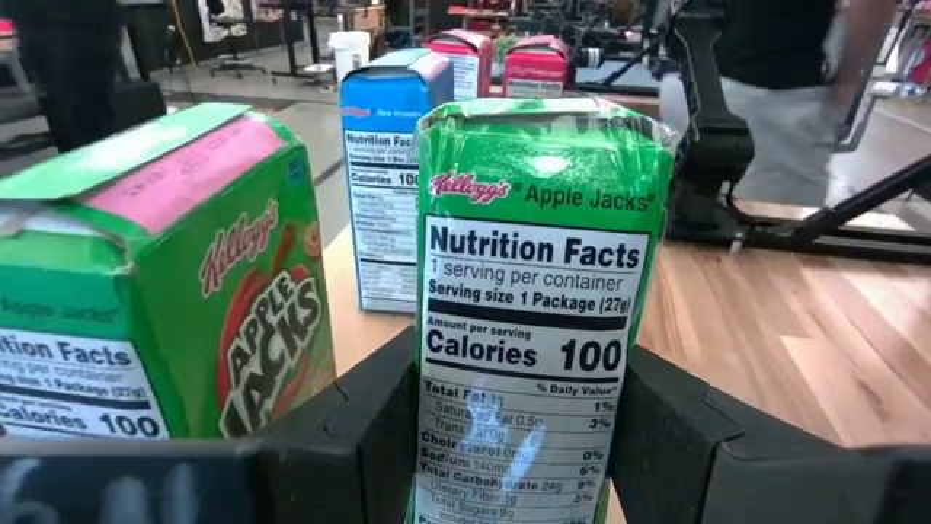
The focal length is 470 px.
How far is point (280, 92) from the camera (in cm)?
522.4
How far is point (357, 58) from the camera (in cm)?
549.0
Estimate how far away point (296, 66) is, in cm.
560.9
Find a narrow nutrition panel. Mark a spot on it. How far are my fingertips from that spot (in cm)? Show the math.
Where the fingertips would meet: at (512, 348), depth ≈ 11.0 cm
Narrow nutrition panel: at (531, 291), depth ≈ 7.7 cm
Ahead = object depth − fingertip depth = 7.7 − 11.0 = -3.3 cm
Right of the fingertips ≈ 0.0 cm
Down from the fingertips ≈ -1.5 cm
Total distance = √(ahead² + right² + down²) = √((-3.3)² + 0.0² + (-1.5)²) = 3.6 cm
